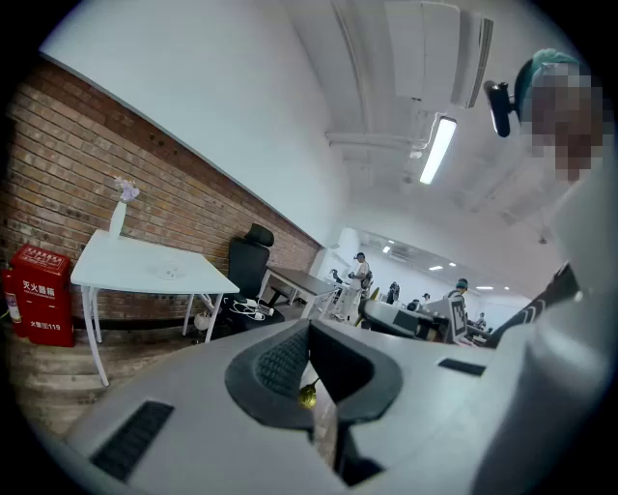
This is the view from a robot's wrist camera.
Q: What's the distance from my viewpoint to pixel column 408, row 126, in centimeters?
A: 143.5 centimeters
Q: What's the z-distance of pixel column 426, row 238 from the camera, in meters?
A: 2.759 meters
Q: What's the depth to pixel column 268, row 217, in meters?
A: 1.721 meters
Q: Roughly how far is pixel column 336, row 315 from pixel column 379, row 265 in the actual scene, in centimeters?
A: 245.8 centimeters
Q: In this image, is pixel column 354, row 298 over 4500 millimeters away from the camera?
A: no
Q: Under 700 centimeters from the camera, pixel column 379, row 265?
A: yes
